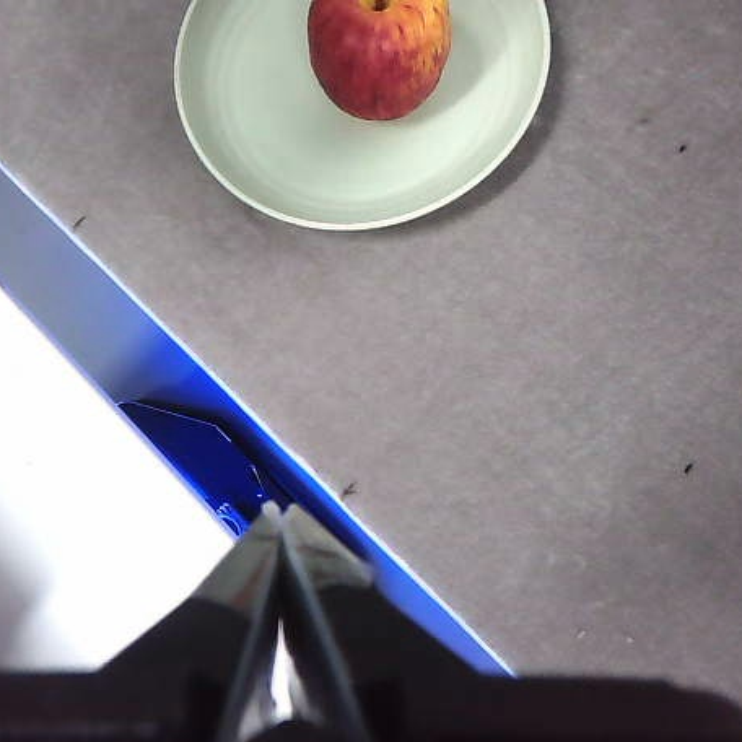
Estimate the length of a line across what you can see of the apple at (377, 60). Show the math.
Real span ~ 6.9 cm
Opposite edges: (309, 60), (448, 60)
Span in pixels = 448 - 309 = 139 px
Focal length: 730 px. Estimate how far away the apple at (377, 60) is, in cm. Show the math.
Distance from the camera = focal length * real span / span in pixels = 730 * 6.9 / 139 = 36.2 cm
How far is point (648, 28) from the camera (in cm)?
40.0
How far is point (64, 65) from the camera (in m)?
0.45
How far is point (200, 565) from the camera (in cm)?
37.9
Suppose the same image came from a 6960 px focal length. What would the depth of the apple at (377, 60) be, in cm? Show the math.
Distance from the camera = focal length * real span / span in pixels = 6960 * 6.9 / 139 = 345.5 cm
